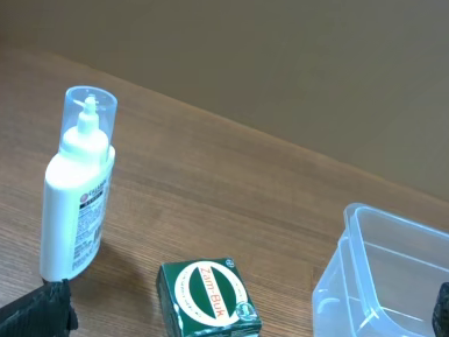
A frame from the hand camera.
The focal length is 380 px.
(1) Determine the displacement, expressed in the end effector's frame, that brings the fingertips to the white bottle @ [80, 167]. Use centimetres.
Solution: left: 10.6, down: 2.9, forward: 13.5
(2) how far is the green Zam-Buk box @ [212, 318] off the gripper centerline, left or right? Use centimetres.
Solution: left: 2.9
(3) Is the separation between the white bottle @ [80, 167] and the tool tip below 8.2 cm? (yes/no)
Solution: no
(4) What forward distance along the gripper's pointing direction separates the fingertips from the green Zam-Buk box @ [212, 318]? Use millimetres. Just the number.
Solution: 116
